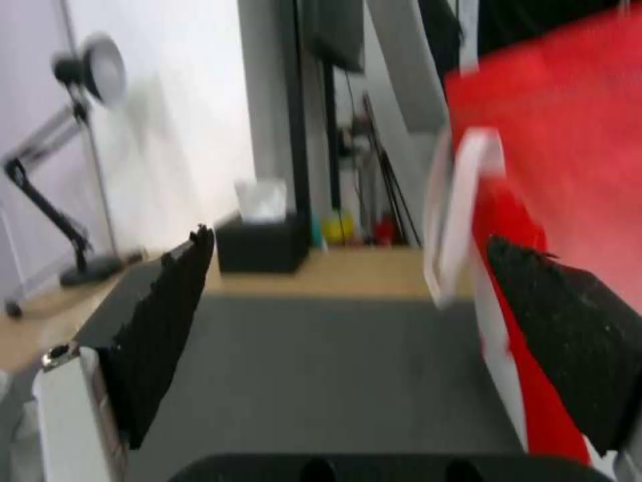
What is the distance between the camera and the bag at (568, 134)? About 6.8 inches.
Using depth, how far is the bag at (568, 134) from the spot at (322, 377)? About 14.7 inches.
From the camera's point of view, is the spot at (322, 377) or the spot at (307, 19) farther away? The spot at (307, 19).
How far back from the lens is the spot at (458, 110)? About 9.4 inches.
Let me check the distance from the spot at (570, 41) to the spot at (458, 110). About 3.1 inches.
Check which of the spot at (402, 75) and the spot at (620, 231) is farther from the camera. The spot at (402, 75).
So which is further, the spot at (570, 41) or the spot at (154, 204)? The spot at (154, 204).
Calculate the distance from the spot at (154, 204) to the spot at (402, 75). About 58.5 inches.
